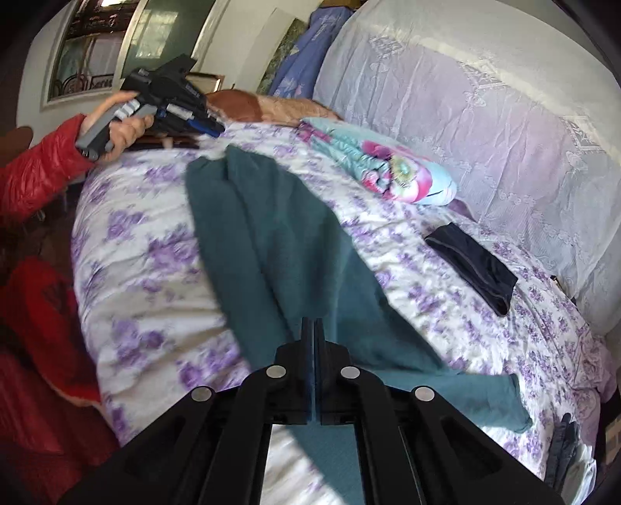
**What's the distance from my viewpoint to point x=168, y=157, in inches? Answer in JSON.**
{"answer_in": 12.4}

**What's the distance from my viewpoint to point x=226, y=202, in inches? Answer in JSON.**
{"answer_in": 10.5}

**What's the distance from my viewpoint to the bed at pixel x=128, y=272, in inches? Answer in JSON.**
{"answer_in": 6.6}

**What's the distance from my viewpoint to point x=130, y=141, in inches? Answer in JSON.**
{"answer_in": 8.5}

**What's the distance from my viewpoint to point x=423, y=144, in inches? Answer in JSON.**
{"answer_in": 30.9}

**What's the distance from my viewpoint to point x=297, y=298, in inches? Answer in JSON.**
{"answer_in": 8.5}

